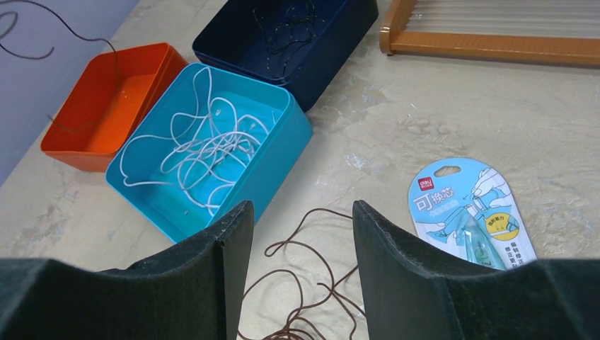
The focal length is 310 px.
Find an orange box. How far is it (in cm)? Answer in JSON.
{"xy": [107, 106], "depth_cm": 52.6}
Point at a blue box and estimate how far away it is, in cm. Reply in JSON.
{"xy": [263, 100], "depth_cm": 37.8}
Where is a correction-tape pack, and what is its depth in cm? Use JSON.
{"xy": [465, 215], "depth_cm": 25.3}
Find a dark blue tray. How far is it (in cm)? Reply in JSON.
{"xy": [230, 42], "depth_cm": 44.9}
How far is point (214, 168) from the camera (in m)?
0.38
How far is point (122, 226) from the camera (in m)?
0.40
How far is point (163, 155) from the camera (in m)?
0.41
